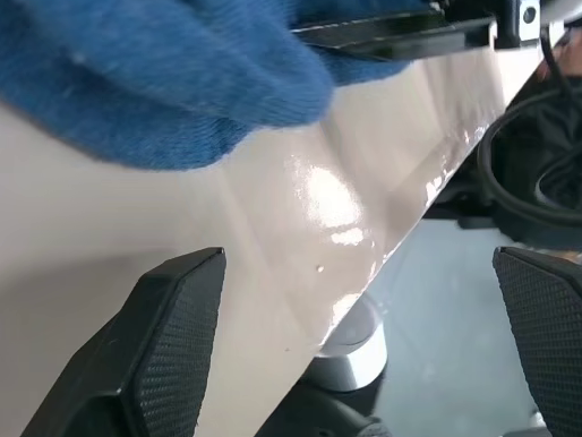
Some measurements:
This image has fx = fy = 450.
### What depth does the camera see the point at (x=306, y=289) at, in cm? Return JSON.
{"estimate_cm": 15.6}

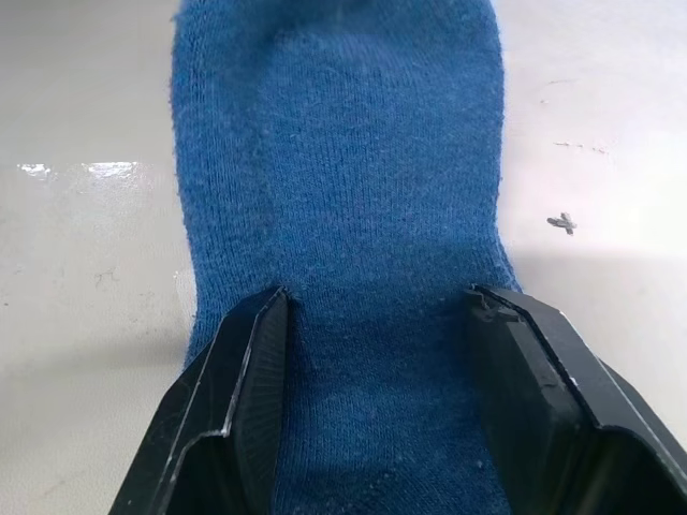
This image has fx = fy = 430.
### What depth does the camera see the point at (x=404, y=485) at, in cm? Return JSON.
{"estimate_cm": 8.9}

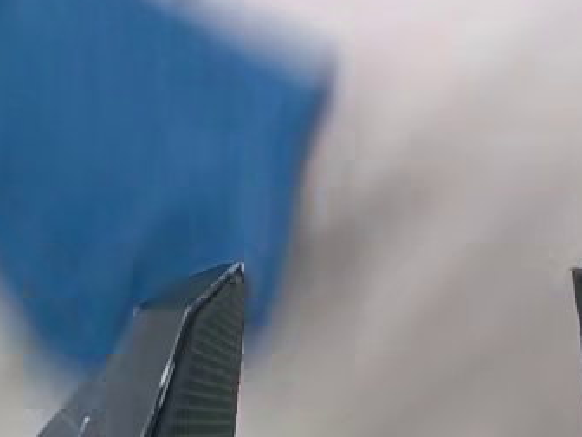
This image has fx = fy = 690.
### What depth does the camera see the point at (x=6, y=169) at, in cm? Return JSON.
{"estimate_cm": 17.2}

